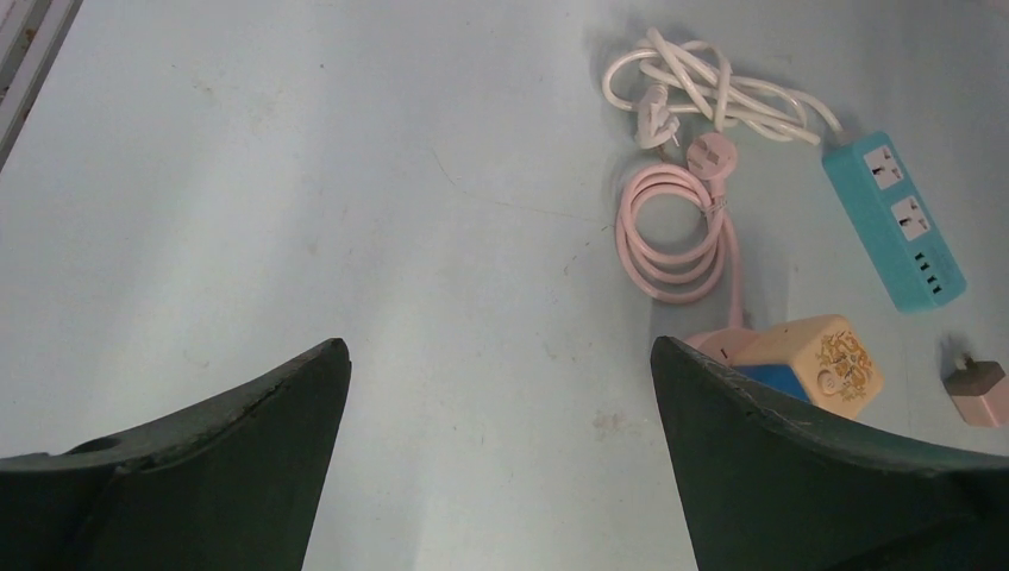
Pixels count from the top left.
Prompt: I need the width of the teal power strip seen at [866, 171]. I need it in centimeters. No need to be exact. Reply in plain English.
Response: Measured across, the teal power strip seen at [866, 171] comes to 6 centimeters.

